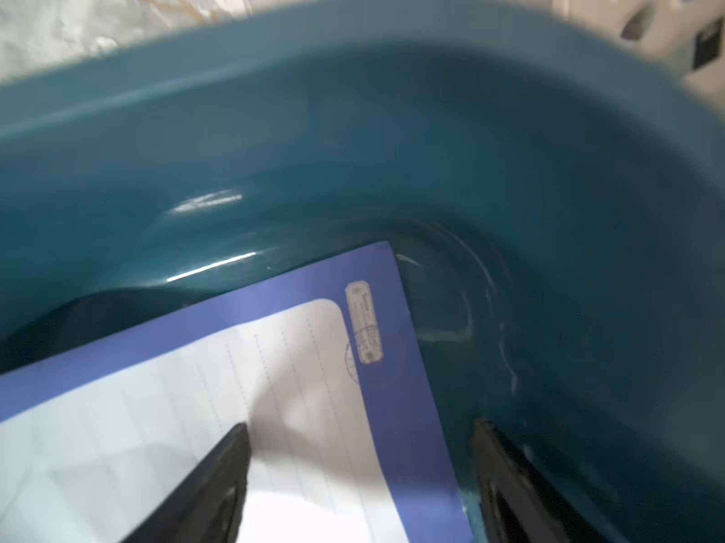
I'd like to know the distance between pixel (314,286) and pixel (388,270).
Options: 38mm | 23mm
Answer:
23mm
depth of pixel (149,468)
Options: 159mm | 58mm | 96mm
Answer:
96mm
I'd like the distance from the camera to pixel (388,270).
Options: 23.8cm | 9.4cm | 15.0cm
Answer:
9.4cm
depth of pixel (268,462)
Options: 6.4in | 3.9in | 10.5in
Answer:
3.9in
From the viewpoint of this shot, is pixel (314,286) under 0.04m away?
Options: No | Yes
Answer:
No
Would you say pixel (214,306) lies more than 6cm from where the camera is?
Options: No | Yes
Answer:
Yes
